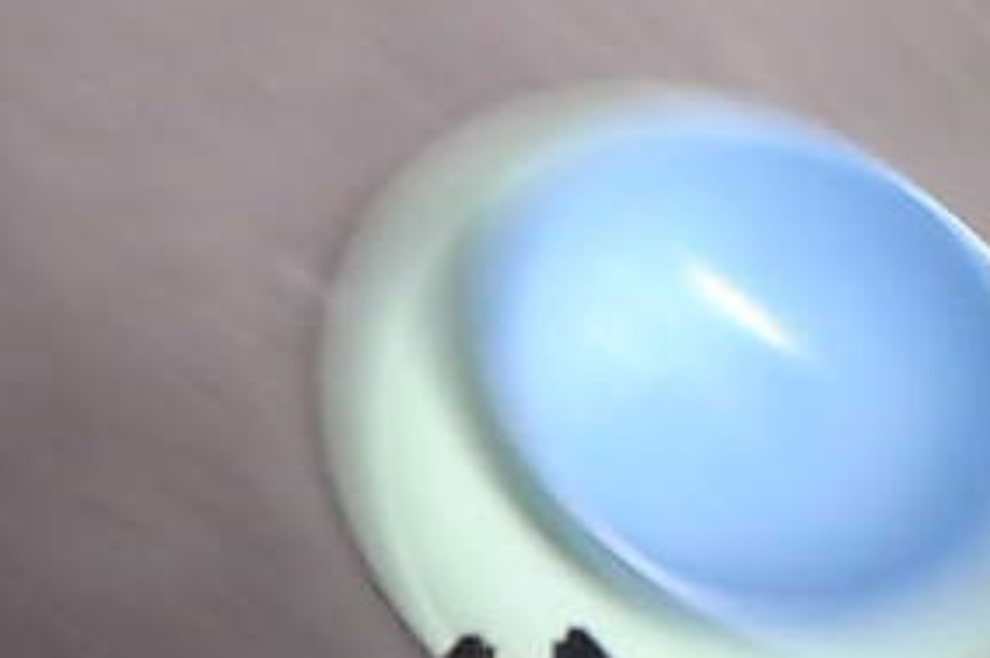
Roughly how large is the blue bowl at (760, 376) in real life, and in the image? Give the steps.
Actual span: about 16.1 cm
Opposite edges: (545, 162), (956, 573)
Span in the image = sqrt((956 - 545)^2 + (573 - 162)^2) = 581 px
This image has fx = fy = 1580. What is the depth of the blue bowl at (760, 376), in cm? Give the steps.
Distance from the camera = focal length * actual span / span in the image = 1580 * 16.1 / 581 = 43.8 cm
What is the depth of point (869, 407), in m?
0.424
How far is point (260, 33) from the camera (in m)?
0.477
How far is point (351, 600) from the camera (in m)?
0.388
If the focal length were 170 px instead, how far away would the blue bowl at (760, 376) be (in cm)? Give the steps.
Distance from the camera = focal length * actual span / span in the image = 170 * 16.1 / 581 = 4.7 cm
